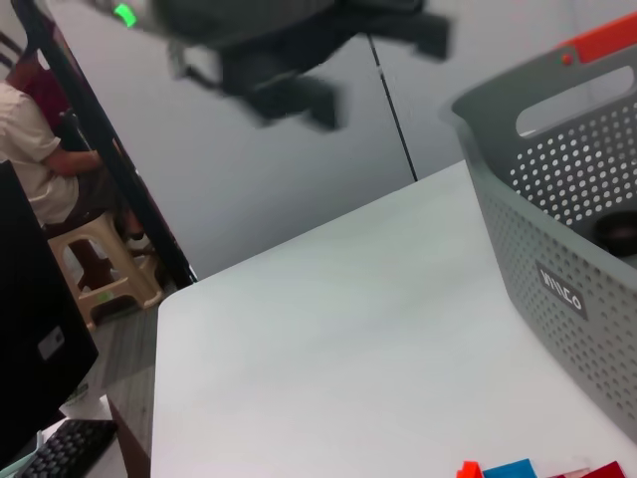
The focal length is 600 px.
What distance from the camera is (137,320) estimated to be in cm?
251.3

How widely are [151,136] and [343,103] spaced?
282 mm

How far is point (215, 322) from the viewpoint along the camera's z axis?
2.383 ft

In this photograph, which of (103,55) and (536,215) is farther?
(103,55)

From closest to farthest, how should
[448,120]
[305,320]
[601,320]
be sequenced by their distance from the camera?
[601,320] → [448,120] → [305,320]

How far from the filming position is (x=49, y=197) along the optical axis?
2.21 m

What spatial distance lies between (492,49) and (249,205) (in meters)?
0.42

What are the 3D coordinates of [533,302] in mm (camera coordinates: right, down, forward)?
(156, 44, 452)

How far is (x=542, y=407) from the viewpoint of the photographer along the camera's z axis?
44.0 cm

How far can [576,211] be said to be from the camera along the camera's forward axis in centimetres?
56.1

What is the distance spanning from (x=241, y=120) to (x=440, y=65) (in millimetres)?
303

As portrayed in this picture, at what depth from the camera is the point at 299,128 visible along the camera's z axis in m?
0.90

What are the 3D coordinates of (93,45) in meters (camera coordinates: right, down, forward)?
(-0.303, -0.259, 0.798)

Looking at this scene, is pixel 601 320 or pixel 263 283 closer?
pixel 601 320

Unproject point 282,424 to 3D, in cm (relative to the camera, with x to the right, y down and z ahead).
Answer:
(-3.7, 15.9, 53.1)

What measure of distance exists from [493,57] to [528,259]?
0.56m

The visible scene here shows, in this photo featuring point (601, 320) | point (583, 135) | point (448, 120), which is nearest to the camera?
point (601, 320)

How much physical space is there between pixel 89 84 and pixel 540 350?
0.67m

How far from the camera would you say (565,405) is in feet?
1.43

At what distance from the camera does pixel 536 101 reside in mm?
514

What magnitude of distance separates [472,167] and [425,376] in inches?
7.23

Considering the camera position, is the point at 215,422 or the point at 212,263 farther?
the point at 212,263

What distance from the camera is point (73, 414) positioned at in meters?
1.03
